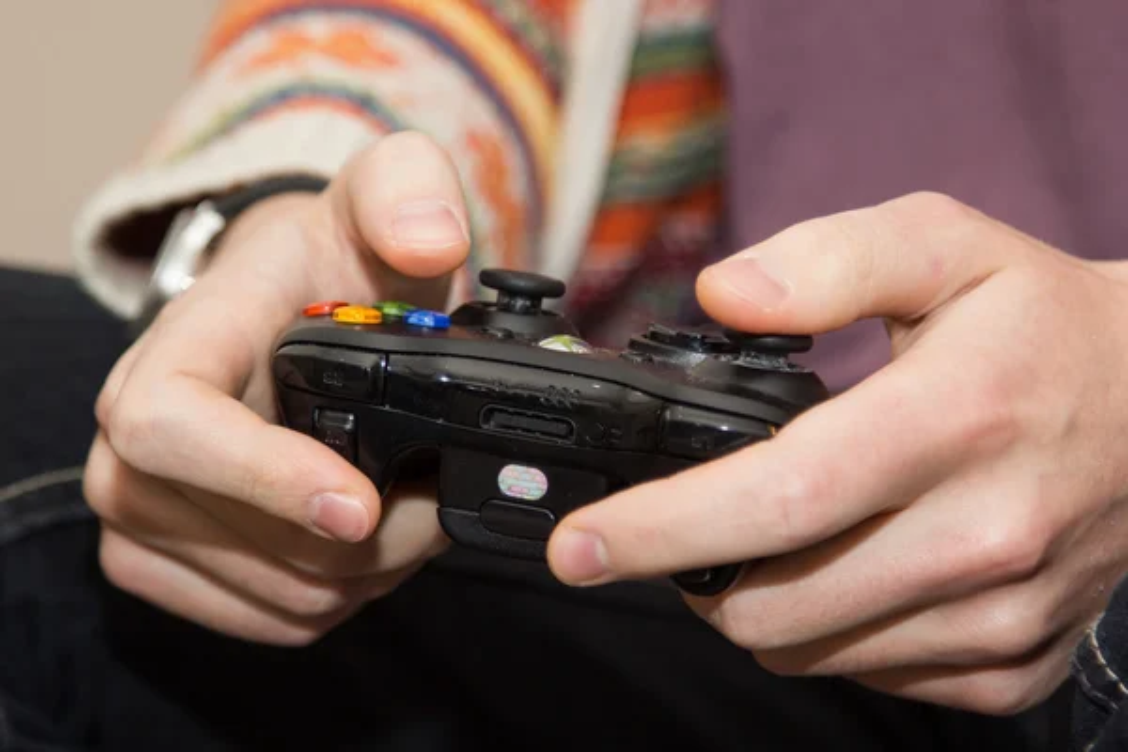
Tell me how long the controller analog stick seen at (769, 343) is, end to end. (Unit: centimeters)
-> 1.8 cm
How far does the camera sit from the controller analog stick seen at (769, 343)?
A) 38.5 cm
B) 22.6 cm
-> A)
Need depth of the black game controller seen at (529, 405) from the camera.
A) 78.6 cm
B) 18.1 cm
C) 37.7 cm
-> C)
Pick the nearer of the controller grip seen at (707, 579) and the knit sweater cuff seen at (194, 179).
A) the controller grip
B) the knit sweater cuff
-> A)
